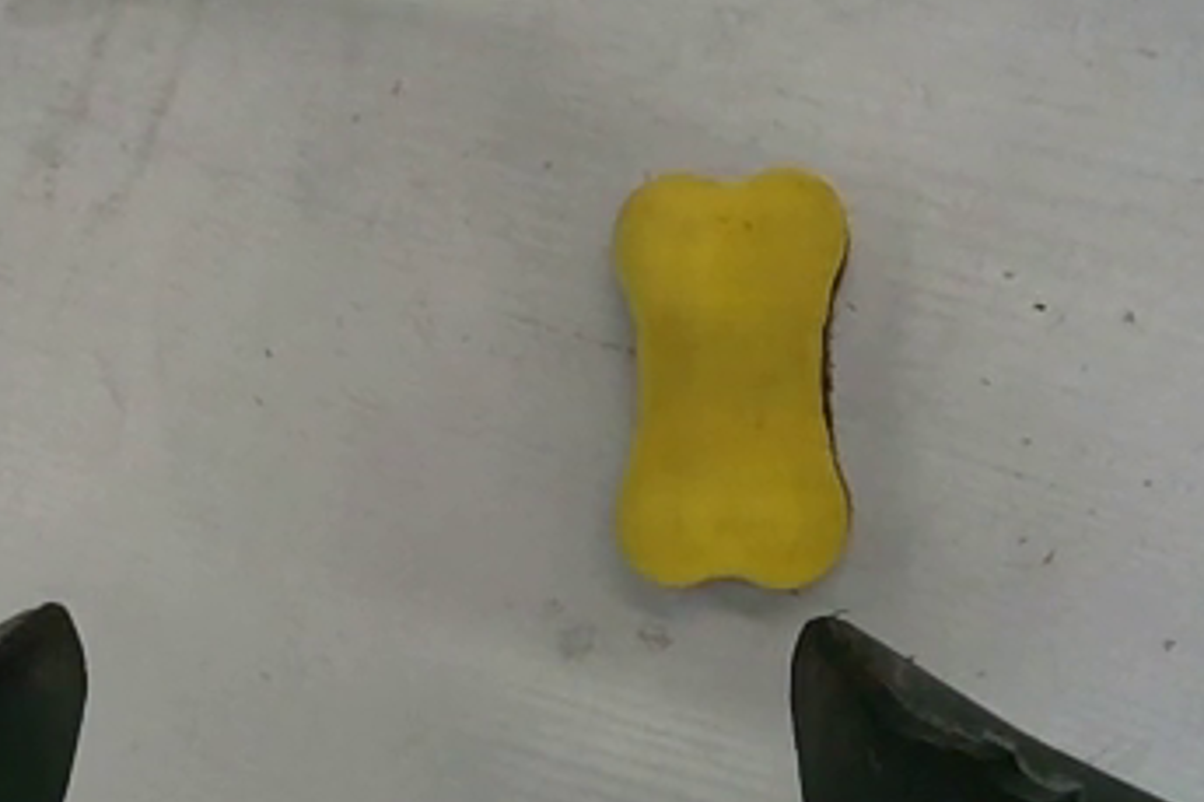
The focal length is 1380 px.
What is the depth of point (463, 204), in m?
0.268
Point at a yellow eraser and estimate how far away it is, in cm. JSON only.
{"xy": [736, 495], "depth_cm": 23.8}
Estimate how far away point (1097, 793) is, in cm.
9.5
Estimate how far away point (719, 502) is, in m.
0.238
